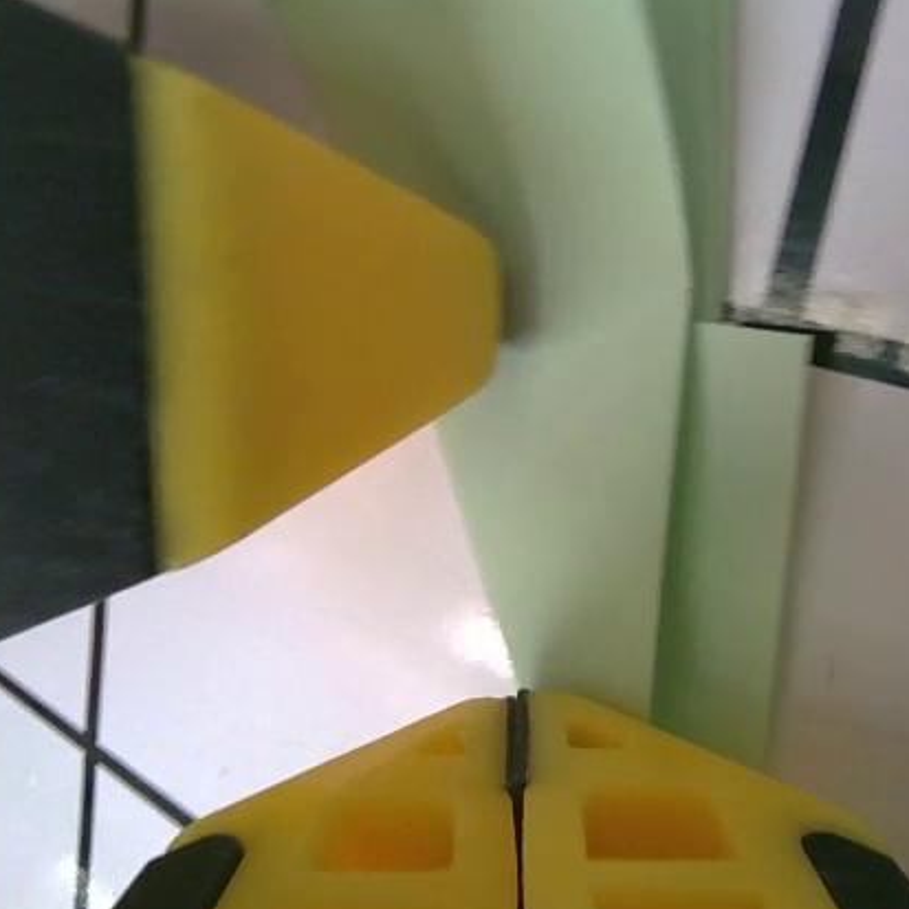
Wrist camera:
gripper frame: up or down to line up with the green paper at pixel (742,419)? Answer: In gripper coordinates, the vertical direction toward the green paper at pixel (742,419) is up.
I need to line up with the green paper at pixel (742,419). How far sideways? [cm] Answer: Around 2.2 cm to the right.
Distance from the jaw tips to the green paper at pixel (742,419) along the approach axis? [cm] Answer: The green paper at pixel (742,419) is 0.8 cm ahead.
